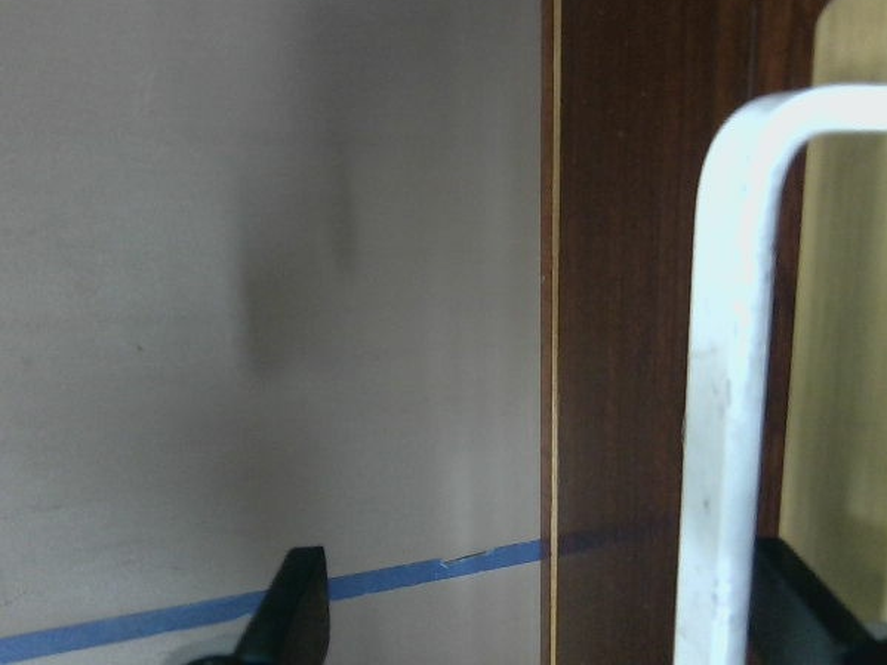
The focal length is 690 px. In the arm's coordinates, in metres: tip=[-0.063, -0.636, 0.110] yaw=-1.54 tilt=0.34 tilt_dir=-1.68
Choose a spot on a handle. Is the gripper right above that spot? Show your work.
Handle: pixel (726, 399)
Going straight down, the gripper lands at: (413, 416)
Gap right in the image ≈ 0.018 m
Gap up in the image ≈ 0.047 m
Image right, in the arm's axes = (cos(yaw), sin(yaw)) = (cos(-1.54), sin(-1.54)) = (0.031, -1.000)
Image up, in the arm's axes = (-sin(yaw), cos(yaw)) = (1.000, 0.031)
Move = gap right × image right + gap up × image up = 0.018 × (0.031, -1.000) + 0.047 × (1.000, 0.031) = (0.048, -0.017) m
New position = tip + move = (-0.063, -0.636) + (0.048, -0.017) = (-0.015, -0.653) m
Length of the move = √(0.048² + (-0.017)²) = 0.051 m
Lined up (within 0.02 m)? 0.051 ≥ 0.02, so no
